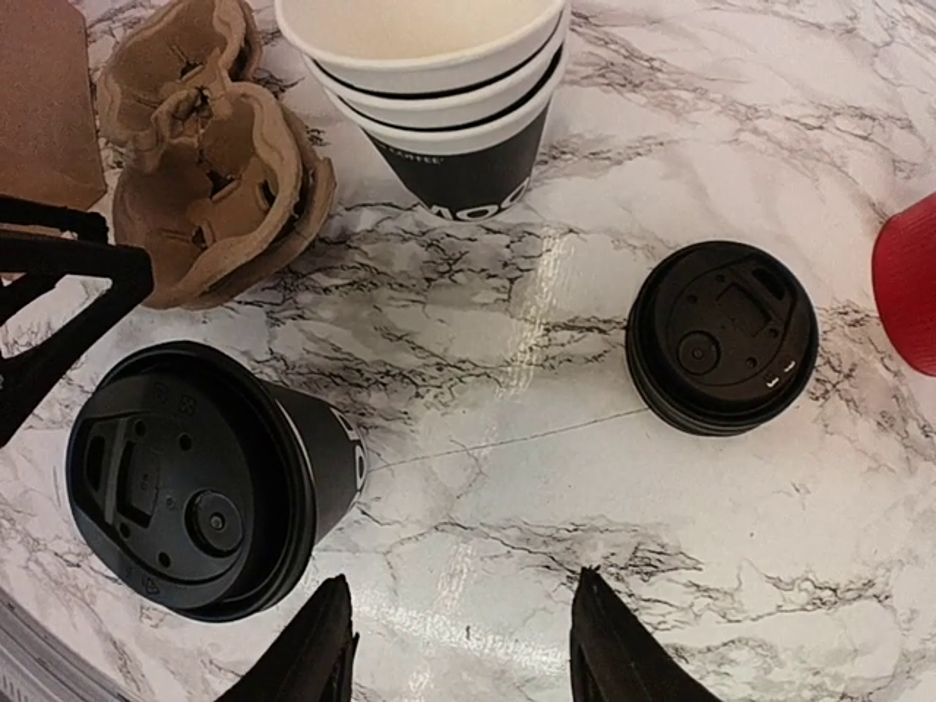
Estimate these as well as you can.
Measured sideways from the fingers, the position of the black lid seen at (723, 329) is 11cm right.
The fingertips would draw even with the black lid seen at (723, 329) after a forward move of 12cm.
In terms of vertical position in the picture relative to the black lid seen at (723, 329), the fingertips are further down.
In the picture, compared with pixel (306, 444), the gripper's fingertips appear lower.
